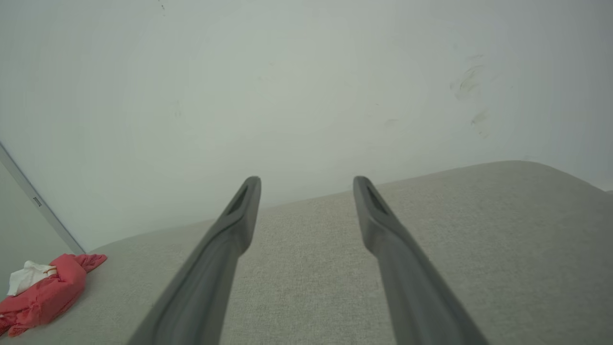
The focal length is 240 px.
**Question:** what is distance of the spot at (58, 85) to the camera
A) 42.6 inches B) 25.9 inches
**Answer:** B) 25.9 inches

**Question:** what is distance of the spot at (283, 275) to the camera
A) 12.1 inches B) 17.9 inches C) 8.2 inches
**Answer:** A) 12.1 inches

**Question:** what is distance of the spot at (136, 256) to the camera
A) 19.3 inches B) 83.0 inches C) 40.0 inches
**Answer:** A) 19.3 inches

**Question:** what is distance of the spot at (318, 326) to the camera
A) 20.1 inches B) 9.3 inches
**Answer:** B) 9.3 inches

**Question:** what is distance of the spot at (258, 270) to the camera
A) 6.6 inches B) 25.6 inches C) 13.0 inches D) 3.4 inches
**Answer:** C) 13.0 inches

